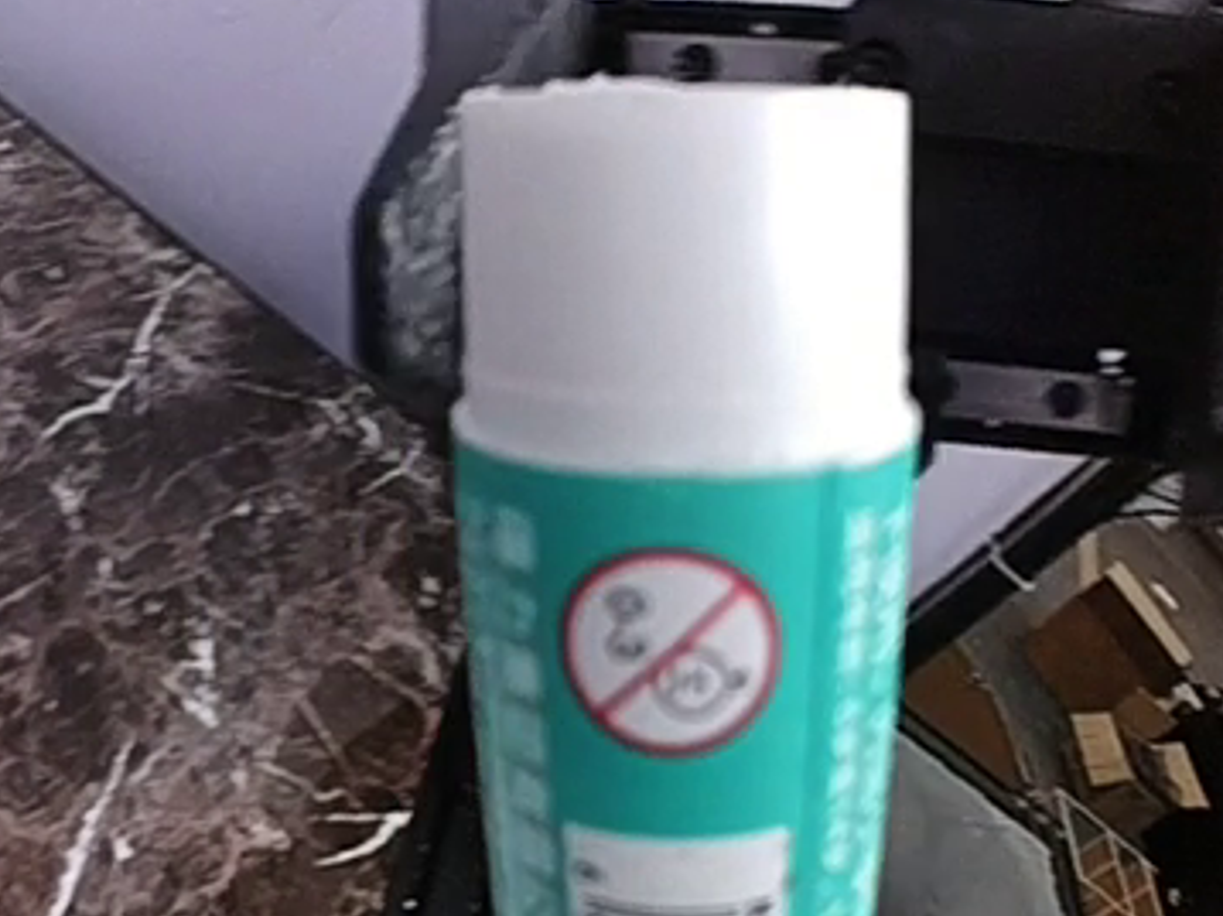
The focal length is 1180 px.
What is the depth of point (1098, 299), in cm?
16.2
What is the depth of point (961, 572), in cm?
79.0
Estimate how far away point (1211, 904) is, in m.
3.13
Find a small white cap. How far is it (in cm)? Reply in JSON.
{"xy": [681, 305], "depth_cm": 4.8}
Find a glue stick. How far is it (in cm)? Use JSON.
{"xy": [681, 425], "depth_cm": 4.9}
